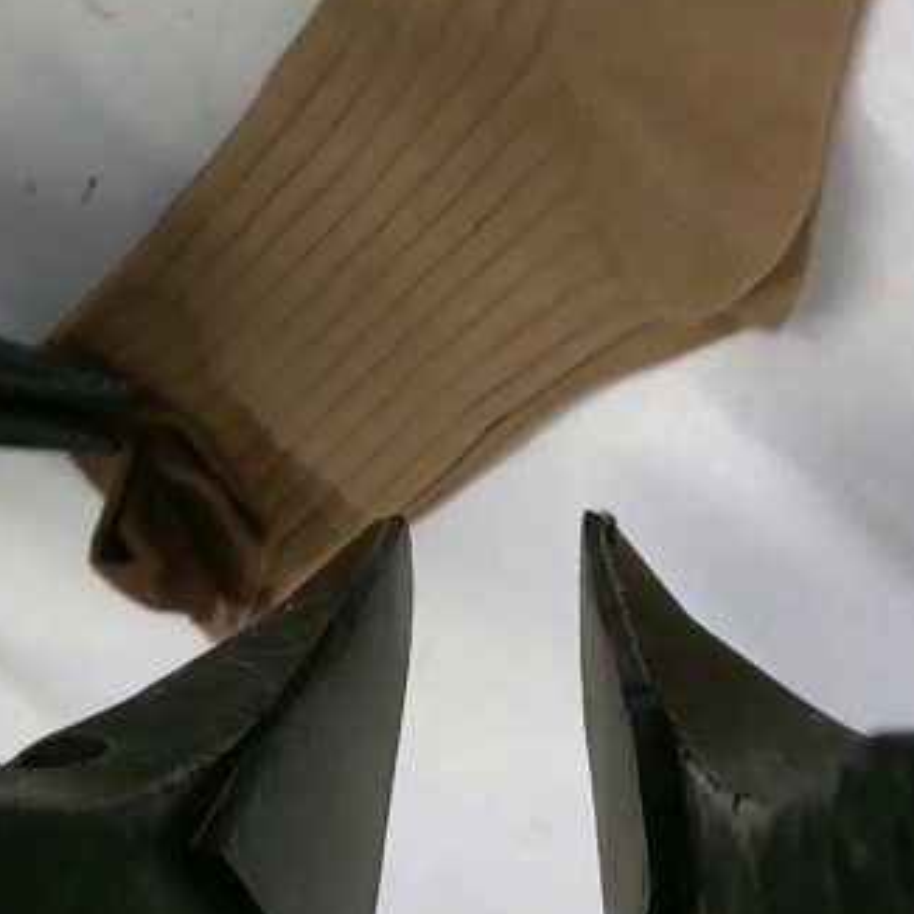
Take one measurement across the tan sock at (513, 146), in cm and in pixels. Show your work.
Physical size ≈ 9.7 cm
Opposite edges: (311, 20), (784, 316)
Size in the image = sqrt((784 - 311)^2 + (316 - 20)^2) = 558 px
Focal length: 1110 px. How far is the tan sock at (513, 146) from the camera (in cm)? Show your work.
Distance from the camera = focal length * physical size / size in the image = 1110 * 9.7 / 558 = 19.3 cm
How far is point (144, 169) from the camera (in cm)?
22.2
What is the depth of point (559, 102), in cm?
18.1
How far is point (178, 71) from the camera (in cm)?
21.0
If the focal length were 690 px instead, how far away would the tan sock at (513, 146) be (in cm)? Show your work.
Distance from the camera = focal length * physical size / size in the image = 690 * 9.7 / 558 = 12.0 cm
